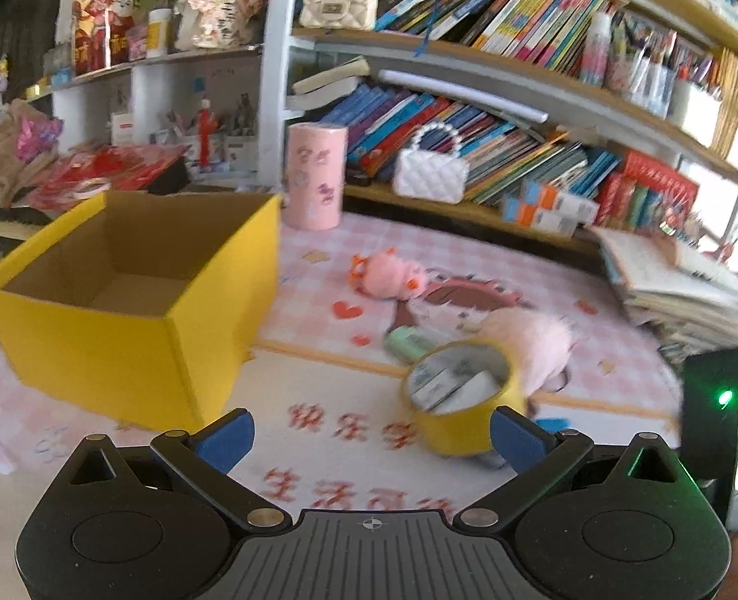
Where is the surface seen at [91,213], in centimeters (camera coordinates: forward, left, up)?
(32.7, 32.3, 10.6)

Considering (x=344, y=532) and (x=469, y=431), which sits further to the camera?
(x=469, y=431)

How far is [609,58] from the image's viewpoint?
0.432 m

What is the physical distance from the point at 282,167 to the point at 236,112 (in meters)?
0.316

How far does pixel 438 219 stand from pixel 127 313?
20.39 inches

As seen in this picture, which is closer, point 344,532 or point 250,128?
point 344,532

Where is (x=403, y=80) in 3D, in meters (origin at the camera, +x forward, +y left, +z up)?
(0.541, -0.056, 0.377)

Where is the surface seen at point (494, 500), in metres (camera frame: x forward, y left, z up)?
(0.062, -0.025, -0.040)

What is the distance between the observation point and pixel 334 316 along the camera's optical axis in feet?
1.272

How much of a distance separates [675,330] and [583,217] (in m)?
0.267

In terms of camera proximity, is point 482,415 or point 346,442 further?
point 346,442

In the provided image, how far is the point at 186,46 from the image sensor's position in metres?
0.473

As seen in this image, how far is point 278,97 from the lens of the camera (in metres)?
0.555

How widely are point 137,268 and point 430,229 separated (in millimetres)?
466

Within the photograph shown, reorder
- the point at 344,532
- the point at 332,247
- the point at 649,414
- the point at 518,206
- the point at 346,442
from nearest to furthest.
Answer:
the point at 344,532 → the point at 346,442 → the point at 649,414 → the point at 332,247 → the point at 518,206

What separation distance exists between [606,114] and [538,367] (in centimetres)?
60.0

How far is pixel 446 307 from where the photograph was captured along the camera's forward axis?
16.81 inches

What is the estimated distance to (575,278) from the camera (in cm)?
55.9

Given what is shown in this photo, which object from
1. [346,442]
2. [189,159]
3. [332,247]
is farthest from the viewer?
[189,159]

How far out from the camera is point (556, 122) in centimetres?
62.3

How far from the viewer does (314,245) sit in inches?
20.47

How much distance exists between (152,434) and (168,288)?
210mm

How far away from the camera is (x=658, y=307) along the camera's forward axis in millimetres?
412
